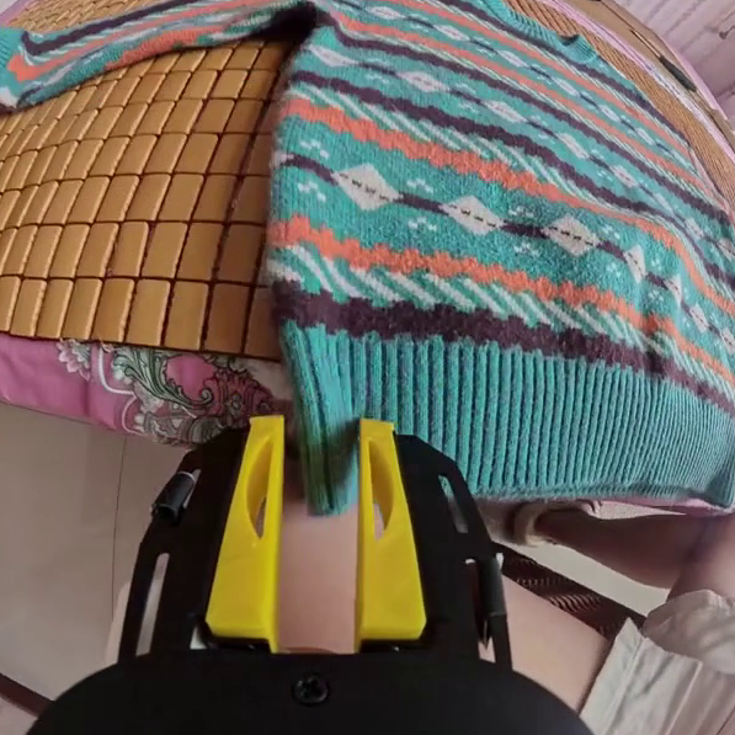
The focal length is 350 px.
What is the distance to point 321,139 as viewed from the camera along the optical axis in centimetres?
19.9

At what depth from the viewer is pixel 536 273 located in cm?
22.1

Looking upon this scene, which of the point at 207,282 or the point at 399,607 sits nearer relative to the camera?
the point at 399,607

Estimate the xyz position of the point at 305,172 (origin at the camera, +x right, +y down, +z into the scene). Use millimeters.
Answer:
(-34, -117, 190)

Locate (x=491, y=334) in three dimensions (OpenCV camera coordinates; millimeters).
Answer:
(75, -21, 205)

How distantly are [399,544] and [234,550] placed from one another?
0.124 ft

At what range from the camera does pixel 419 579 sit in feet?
0.215

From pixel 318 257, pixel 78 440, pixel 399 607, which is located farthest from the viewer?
pixel 78 440

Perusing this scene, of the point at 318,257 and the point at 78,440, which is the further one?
the point at 78,440

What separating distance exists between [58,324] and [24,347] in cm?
4.0

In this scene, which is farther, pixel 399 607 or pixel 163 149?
pixel 163 149

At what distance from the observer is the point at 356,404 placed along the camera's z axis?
0.189 m

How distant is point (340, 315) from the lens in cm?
19.0

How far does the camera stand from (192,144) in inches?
8.38

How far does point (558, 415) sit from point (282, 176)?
0.228 m

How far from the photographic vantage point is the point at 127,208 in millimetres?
197

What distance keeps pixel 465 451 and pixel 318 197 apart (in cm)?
17.3

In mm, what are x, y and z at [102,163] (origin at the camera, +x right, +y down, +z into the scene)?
(-197, -170, 197)

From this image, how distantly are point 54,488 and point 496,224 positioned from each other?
3.232 feet

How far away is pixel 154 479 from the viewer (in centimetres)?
65.1

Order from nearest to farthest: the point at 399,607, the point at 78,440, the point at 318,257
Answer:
the point at 399,607
the point at 318,257
the point at 78,440

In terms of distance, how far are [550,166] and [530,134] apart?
3.6 cm

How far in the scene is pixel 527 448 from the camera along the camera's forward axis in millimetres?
210
